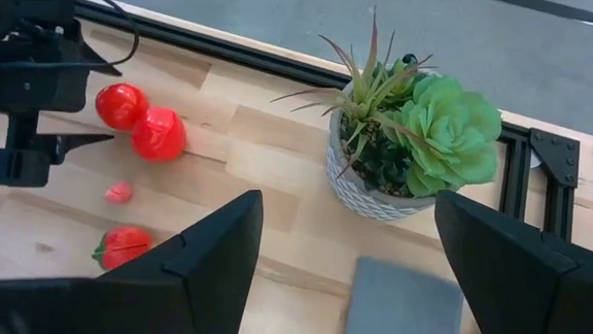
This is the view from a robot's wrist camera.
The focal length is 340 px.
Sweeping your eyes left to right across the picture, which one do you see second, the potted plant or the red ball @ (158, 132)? the potted plant
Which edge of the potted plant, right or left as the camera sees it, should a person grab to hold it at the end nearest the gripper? left
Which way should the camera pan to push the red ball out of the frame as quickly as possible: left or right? right
